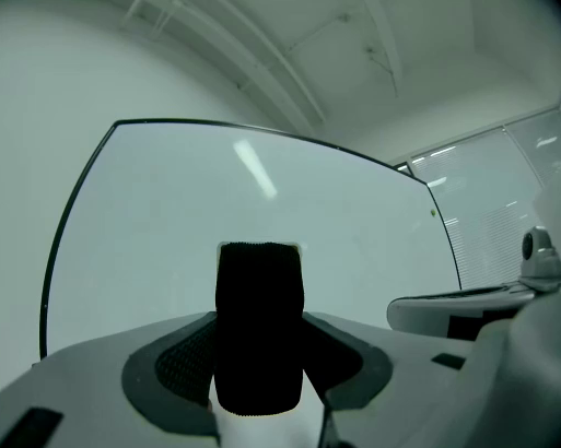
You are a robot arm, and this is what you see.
Q: Say how far the whiteboard at (342, 228) is from the surface at (311, 252). Round it.
A: about 0.10 m
Q: Identify the one closer to the camera: the whiteboard at (342, 228) or the eraser at (257, 327).
A: the eraser
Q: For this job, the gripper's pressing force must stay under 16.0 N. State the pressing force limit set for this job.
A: The pressing force must stay under 16.0 N.
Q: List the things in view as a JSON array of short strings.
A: ["whiteboard", "black eraser-like block", "gripper fingers", "pale equipment", "glass panels", "white wall", "ceiling beams"]
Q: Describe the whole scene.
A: The view looks upward in a white-walled room with exposed beams on the ceiling, where a large dark-framed white board reflects an overhead light. In front of it, a gripper holds a black, eraser-like block. On the right there are pale pieces of equipment and glass panels with light reflections.
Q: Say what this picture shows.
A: A gripper with dark fingers holds a black block that looks like an eraser in front of a white board with a dark frame.
